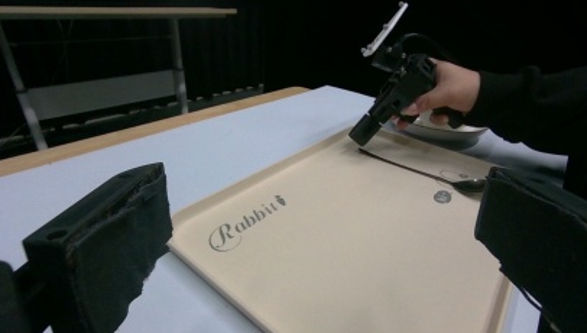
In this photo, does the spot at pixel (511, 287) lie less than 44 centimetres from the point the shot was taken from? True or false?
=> True.
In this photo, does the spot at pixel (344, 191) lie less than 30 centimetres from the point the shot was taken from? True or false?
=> False.
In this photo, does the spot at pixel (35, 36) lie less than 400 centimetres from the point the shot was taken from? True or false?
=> True.
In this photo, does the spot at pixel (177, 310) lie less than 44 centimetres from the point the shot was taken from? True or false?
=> True.
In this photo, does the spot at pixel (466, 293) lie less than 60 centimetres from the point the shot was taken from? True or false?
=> True.
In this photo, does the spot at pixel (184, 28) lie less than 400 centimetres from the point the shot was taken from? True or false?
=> True.
